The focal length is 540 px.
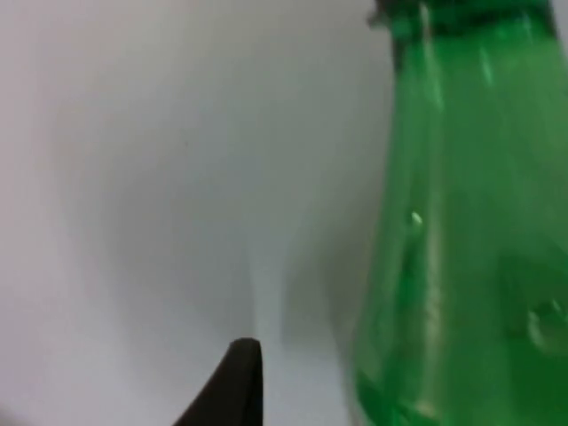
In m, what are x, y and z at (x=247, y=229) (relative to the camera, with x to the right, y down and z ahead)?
(-0.009, 0.000, 0.132)

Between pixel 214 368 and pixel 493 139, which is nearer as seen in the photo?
pixel 493 139

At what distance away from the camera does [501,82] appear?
11.6 centimetres

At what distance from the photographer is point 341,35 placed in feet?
0.40

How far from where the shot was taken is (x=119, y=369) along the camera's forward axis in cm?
14.2

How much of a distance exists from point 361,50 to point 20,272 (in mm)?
101

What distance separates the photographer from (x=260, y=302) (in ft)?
0.44

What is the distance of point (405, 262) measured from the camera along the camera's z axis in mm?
125

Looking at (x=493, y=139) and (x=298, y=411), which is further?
(x=298, y=411)

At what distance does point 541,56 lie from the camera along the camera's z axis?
11.5 centimetres

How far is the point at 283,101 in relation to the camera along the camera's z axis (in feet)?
0.41

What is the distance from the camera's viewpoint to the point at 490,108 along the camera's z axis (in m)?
0.12

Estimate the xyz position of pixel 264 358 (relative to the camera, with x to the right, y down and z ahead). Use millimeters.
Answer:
(-5, 33, 137)

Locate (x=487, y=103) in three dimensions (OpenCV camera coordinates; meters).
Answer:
(0.044, -0.027, 0.117)

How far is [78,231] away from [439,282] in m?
0.09

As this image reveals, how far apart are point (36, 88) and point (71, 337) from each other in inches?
2.49

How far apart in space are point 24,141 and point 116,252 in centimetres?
3.5

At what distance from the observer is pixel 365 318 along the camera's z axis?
0.432ft

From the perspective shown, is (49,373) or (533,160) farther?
(49,373)
